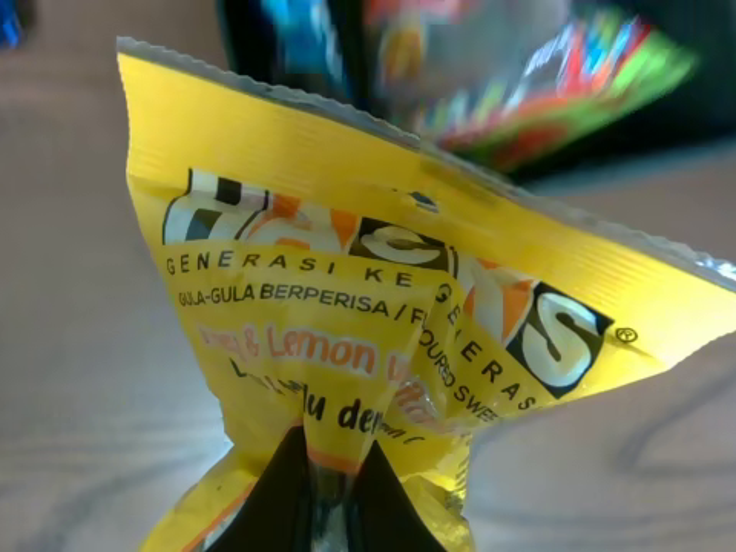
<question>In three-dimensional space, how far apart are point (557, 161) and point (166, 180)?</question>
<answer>Approximately 19.1 cm.</answer>
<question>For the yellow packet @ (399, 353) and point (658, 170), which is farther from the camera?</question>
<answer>Point (658, 170), by depth.</answer>
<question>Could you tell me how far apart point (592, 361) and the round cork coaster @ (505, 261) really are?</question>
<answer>I can't answer that: there isn't a round cork coaster in the photo.</answer>
